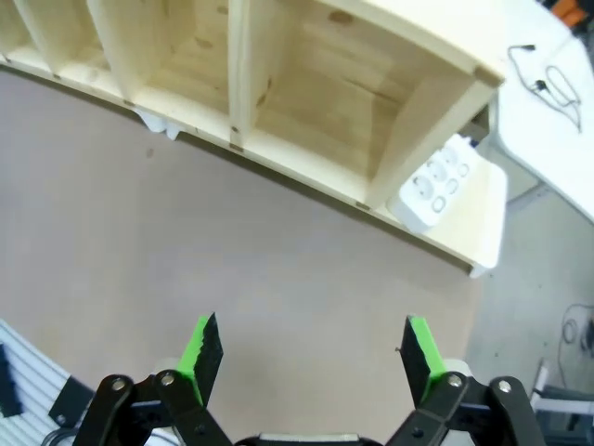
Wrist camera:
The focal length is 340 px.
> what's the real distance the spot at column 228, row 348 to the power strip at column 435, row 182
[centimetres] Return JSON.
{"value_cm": 37.1}
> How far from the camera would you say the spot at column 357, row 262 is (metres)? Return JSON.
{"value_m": 0.492}
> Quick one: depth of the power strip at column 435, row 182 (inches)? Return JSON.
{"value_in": 17.8}
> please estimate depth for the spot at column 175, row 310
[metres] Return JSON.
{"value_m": 0.431}
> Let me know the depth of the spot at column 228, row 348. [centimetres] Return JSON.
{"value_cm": 42.9}
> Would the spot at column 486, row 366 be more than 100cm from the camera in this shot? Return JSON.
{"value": true}
